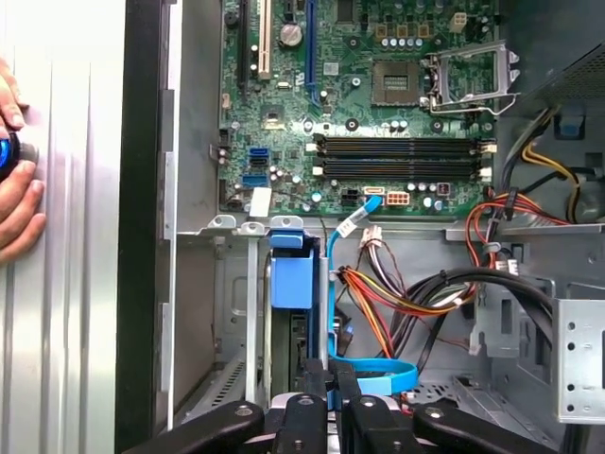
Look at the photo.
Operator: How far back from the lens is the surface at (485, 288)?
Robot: Close to 28.4 cm.
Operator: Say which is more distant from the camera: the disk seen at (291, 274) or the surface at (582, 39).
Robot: The more distant is the surface at (582, 39).
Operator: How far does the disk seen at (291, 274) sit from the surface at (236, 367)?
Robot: They're about 15.9 cm apart.
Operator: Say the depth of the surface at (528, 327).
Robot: The camera is 32.2 cm from the surface at (528, 327).
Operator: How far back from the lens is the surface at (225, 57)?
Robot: Around 34.1 cm.
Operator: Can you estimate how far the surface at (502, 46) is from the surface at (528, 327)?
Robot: It comes to 23.9 cm.
